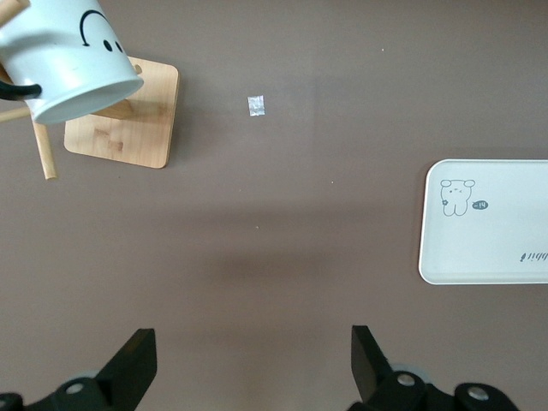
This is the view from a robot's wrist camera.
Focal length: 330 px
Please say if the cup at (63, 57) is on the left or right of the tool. left
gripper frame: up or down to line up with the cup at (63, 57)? up
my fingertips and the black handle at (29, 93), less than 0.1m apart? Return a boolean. false
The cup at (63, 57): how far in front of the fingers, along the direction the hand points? 8.4cm
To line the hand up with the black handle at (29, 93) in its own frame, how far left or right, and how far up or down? left: 16.0cm; up: 13.6cm
